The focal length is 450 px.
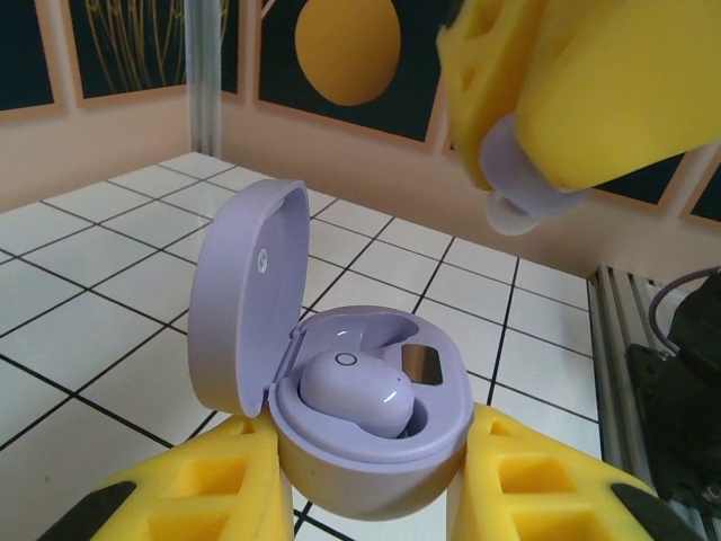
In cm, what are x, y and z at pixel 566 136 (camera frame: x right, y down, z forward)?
(3.1, -2.0, 6.6)

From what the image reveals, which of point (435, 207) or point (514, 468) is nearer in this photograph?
point (514, 468)

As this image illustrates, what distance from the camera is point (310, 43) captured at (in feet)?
2.326

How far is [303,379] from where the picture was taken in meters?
0.082

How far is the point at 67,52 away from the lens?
0.563m

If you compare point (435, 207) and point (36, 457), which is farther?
point (435, 207)

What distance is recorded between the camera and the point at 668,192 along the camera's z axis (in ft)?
2.023

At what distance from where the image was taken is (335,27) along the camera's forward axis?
684 millimetres

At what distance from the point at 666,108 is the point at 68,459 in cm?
36.6

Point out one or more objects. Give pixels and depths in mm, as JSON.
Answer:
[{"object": "seated earbud", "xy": [355, 390], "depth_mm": 77}, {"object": "charging case", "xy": [371, 469], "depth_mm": 70}, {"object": "held earbud", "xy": [525, 186], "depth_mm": 74}]

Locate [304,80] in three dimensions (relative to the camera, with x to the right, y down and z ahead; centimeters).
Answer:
(-8.9, -32.1, 74.0)

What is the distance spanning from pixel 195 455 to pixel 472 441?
0.045m

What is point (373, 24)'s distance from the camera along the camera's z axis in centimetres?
66.3

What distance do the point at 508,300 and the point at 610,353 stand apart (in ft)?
0.414

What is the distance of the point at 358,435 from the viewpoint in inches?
2.89

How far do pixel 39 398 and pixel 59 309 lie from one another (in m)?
0.109

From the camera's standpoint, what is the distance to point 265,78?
76.2cm

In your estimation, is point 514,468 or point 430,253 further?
point 430,253
